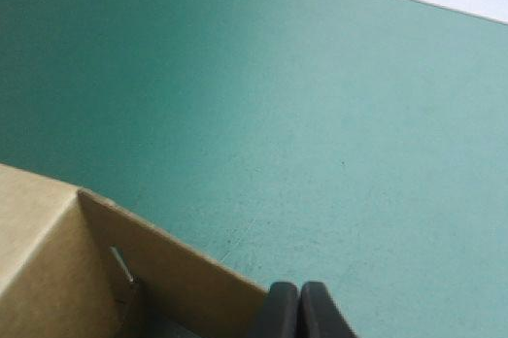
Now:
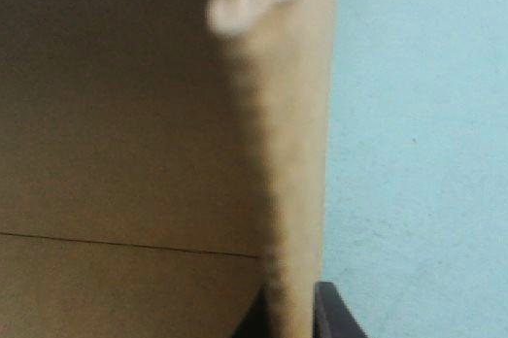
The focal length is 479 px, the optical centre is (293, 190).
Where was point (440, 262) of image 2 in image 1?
[365, 263]
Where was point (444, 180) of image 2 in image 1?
[368, 196]
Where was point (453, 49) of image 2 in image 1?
[374, 88]
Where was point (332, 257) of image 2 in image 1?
[276, 262]
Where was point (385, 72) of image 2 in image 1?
[318, 106]
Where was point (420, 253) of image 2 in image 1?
[349, 257]
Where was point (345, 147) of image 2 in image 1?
[286, 168]
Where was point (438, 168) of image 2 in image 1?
[363, 186]
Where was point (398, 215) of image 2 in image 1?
[331, 225]
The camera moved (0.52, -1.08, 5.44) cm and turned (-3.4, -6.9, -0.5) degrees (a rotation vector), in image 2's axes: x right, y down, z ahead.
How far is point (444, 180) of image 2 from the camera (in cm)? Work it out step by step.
Match in image 1: (368, 196)
Lens distortion: small
Without the rotation = (368, 196) rotated by (3.4, 6.9, 0.5) degrees = (429, 168)
Parallax in x = 429 - 444 = -15 px
Pixels from centre = 429 - 293 = 136 px
Depth = (focal length * move right - pixels from centre * move ahead) / parallax = (479 * 0.52 - 136 * 5.44) / (-15) = (249.08 - 739.84) / (-15) = -490.76 / (-15) = 32.7 cm
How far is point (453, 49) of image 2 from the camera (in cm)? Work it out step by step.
Match in image 1: (374, 88)
Lens distortion: small
Without the rotation = (374, 88) rotated by (3.4, 6.9, 0.5) degrees = (438, 55)
Parallax in x = 438 - 453 = -15 px
Pixels from centre = 438 - 293 = 145 px
Depth = (focal length * move right - pixels from centre * move ahead) / parallax = (479 * 0.52 - 145 * 5.44) / (-15) = (249.08 - 788.8) / (-15) = -539.72 / (-15) = 36.0 cm
